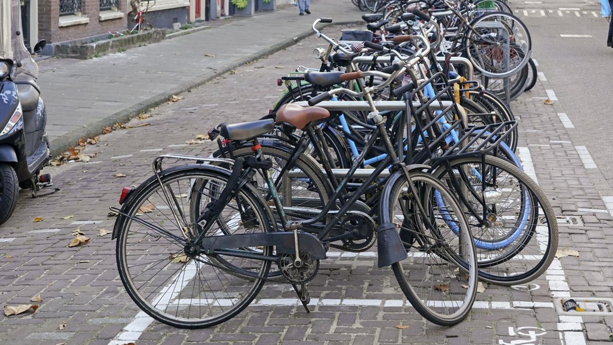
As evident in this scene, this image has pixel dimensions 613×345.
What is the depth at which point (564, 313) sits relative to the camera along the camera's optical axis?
5.27 metres

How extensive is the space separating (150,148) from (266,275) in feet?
17.0

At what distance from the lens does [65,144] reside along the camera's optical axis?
10.2 meters

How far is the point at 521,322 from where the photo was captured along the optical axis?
5.13 m

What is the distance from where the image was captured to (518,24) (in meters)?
11.8

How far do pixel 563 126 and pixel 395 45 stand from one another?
3.26m

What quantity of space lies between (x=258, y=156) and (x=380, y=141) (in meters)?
0.83

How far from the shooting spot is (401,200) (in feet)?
17.2

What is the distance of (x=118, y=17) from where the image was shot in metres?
20.4

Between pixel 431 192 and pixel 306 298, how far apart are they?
82 cm

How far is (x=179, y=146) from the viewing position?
33.1ft

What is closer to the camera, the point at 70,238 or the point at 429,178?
the point at 429,178

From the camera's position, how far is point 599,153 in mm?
9643

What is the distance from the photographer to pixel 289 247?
5138 mm

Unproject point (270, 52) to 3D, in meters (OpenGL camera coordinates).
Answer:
(-0.68, 2.27, -20.00)

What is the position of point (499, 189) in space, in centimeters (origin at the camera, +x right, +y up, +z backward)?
(101, -9, -558)

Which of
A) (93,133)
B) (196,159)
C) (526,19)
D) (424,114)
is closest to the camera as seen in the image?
(196,159)

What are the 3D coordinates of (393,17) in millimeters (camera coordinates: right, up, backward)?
(989, 1757, -11934)

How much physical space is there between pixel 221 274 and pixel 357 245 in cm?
73

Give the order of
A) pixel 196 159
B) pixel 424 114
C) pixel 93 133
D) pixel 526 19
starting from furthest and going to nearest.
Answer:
pixel 526 19
pixel 93 133
pixel 424 114
pixel 196 159

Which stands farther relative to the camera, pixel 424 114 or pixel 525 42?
pixel 525 42

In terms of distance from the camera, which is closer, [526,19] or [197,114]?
[197,114]

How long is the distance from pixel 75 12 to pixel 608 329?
1510 cm
